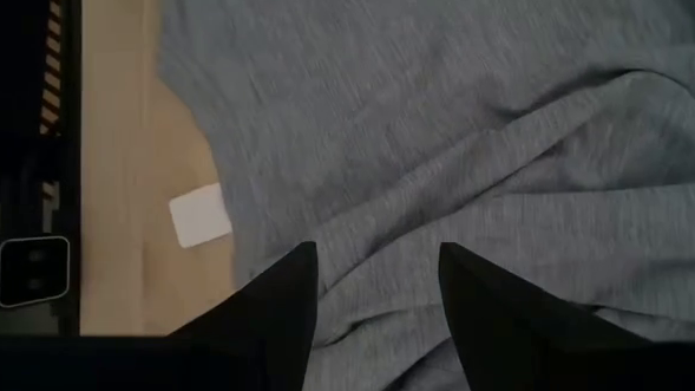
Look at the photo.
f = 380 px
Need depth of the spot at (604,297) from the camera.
~17.7 cm.
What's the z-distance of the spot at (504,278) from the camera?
~8.0 cm.
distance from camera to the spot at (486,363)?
~7.7 cm.
